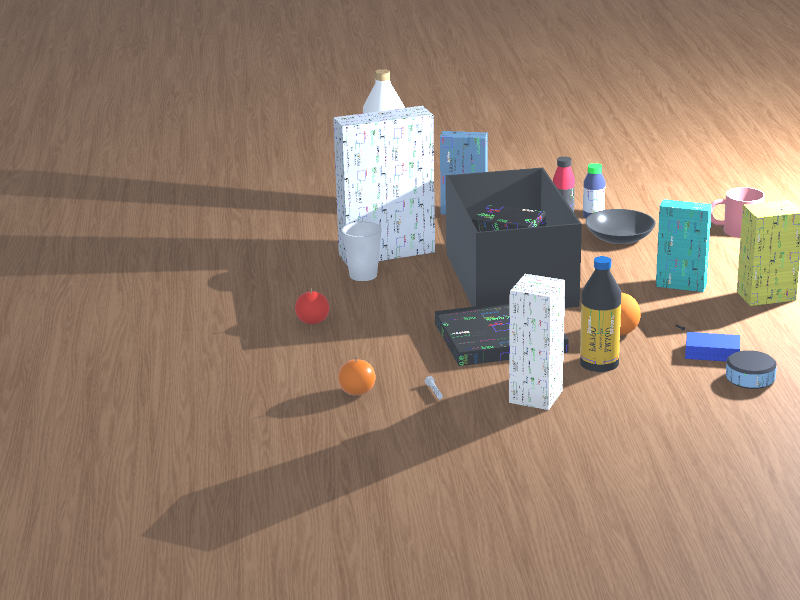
1. If you measured the bottle at <600, 319> with a tape, what would you get along its longest side? [metres] Roughly is fine.
0.2 m.
2. Could you tell me the width of the box at <536, 341>? [metres] Roughly is fine.
0.1 m.
3. Whats the length of the box at <536, 341>
[metres] Roughly is fine.
0.2 m.
4. Estimate the distance that separates the bottle at <600, 319> and the can at <751, 369>. [metres] Roughly is fine.
0.3 m.
5. How far is the can at <751, 369> from where the picture was taken? [metres] Roughly is fine.
2.9 m.
